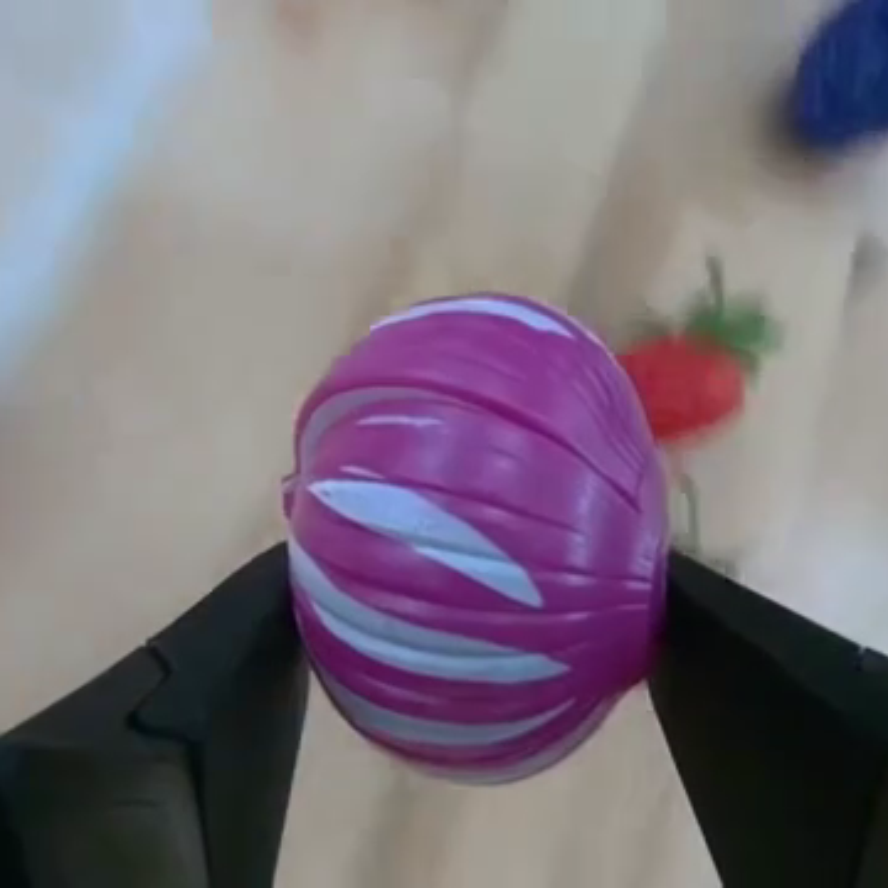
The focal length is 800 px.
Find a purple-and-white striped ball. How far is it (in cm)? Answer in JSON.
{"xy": [469, 534], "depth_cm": 7.5}
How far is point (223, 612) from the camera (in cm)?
8.3
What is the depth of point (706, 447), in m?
0.23
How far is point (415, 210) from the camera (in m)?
0.21
